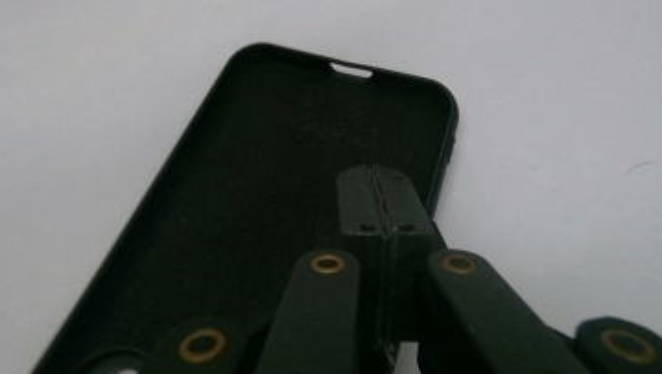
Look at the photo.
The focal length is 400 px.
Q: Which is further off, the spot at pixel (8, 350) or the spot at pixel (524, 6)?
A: the spot at pixel (524, 6)
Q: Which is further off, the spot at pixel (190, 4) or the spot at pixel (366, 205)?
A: the spot at pixel (190, 4)
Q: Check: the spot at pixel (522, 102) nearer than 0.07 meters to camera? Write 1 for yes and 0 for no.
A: 0
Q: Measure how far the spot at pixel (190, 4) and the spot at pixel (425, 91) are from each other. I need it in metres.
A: 0.108 meters
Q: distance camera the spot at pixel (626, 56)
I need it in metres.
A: 0.135 meters
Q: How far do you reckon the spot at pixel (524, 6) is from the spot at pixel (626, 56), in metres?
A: 0.039 meters
